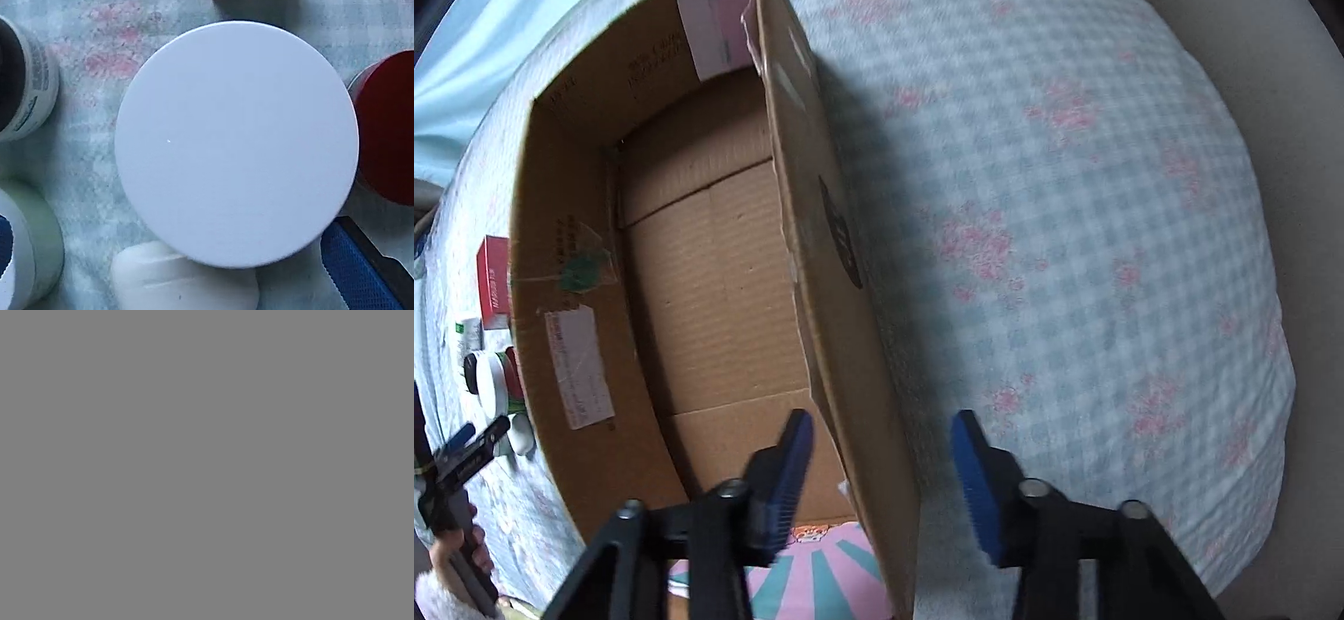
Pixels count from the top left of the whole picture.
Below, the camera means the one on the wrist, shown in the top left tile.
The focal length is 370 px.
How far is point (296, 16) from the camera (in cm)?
14.8
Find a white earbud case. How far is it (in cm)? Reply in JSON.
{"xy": [182, 293], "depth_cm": 13.3}
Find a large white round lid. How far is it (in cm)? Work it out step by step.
Pixel: (235, 142)
Edge pixels: (166, 243), (307, 43)
Size in pixels = sqrt((307 - 166)^2 + (243 - 43)^2) = 245 px
Physical size ≈ 6.4 cm
Depth = focal length * physical size / size in pixels = 370 * 6.4 / 245 = 9.7 cm
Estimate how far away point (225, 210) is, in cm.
9.1
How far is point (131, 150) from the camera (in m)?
0.10
